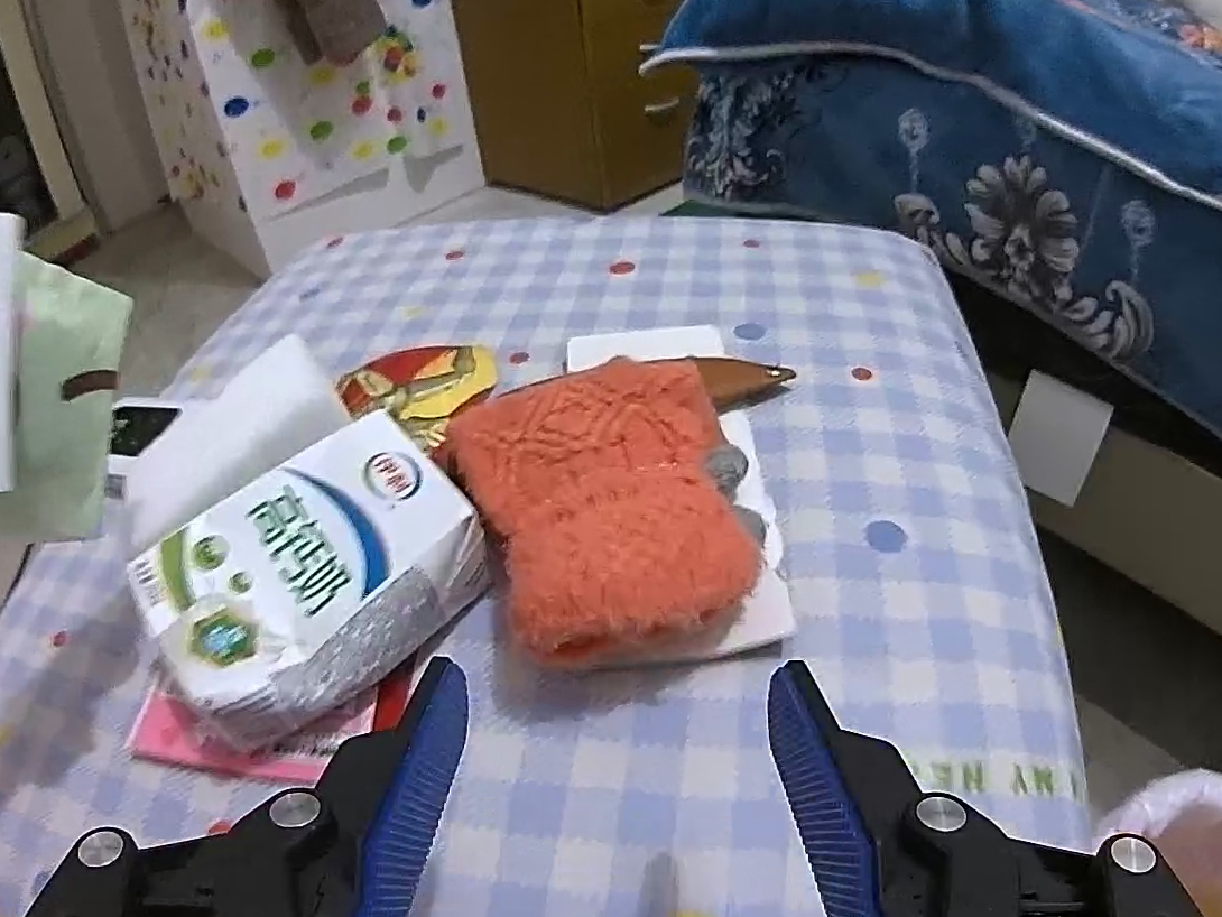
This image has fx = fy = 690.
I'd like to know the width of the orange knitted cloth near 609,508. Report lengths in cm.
I'd put it at 6.8 cm.
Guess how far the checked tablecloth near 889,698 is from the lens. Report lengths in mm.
The camera is 187 mm from the checked tablecloth near 889,698.
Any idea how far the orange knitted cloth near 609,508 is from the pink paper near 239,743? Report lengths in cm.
Somewhere around 13.5 cm.
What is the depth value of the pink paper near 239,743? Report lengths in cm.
About 17.9 cm from the camera.
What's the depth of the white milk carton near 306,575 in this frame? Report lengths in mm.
191 mm, roughly.
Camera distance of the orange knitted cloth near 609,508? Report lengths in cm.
Roughly 19.8 cm from the viewpoint.
